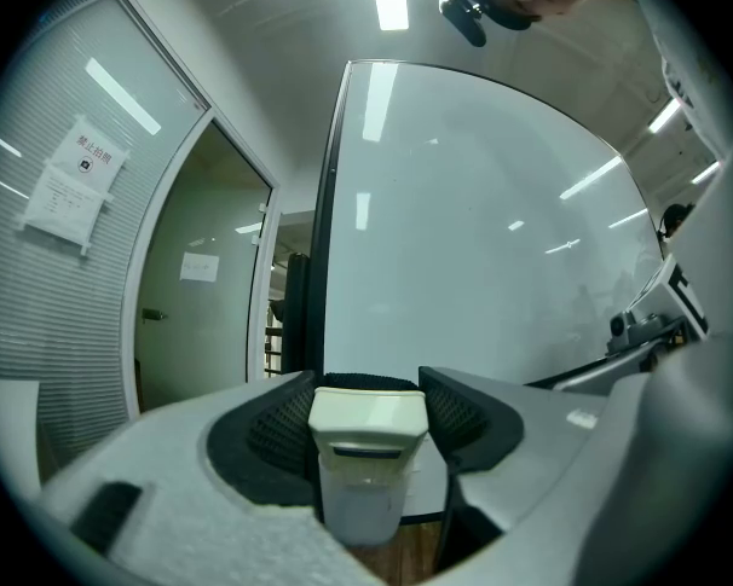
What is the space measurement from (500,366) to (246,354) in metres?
1.73

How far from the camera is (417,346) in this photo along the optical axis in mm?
172

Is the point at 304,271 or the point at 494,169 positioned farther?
the point at 494,169

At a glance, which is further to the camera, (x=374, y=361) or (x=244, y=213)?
(x=244, y=213)

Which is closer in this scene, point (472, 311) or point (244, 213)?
point (472, 311)

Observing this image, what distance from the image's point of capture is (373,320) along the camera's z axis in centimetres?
17.5

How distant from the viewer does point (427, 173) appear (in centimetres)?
19.9

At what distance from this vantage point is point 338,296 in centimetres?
17.8

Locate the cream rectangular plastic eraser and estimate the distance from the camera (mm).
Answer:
[369,428], 60 mm

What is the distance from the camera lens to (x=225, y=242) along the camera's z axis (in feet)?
3.76

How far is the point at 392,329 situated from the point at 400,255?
0.247 feet

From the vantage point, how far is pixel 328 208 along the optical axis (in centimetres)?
18.9

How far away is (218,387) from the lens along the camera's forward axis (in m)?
1.08

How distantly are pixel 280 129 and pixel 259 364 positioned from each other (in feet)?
7.00

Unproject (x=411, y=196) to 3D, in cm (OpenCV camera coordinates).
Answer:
(5.3, -11.2, 19.4)

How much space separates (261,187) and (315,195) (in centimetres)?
50.4

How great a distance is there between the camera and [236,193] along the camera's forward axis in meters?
1.14

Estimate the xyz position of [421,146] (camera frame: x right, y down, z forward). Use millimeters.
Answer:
(78, -202, 205)
